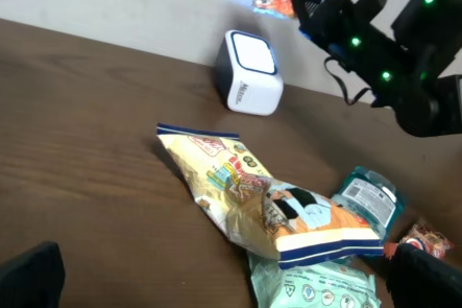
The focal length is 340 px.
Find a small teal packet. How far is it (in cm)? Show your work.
Pixel: (319, 297)
Edge pixels: (254, 287), (379, 301)
Size in pixels = sqrt((379 - 254)^2 + (301 - 287)^2) = 126 px
True size ≈ 10.5 cm
Distance from the camera = focal length * true size / size in pixels = 340 * 10.5 / 126 = 28.3 cm
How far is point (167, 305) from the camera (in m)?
0.25
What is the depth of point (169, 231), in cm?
30.0
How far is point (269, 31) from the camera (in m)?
0.62
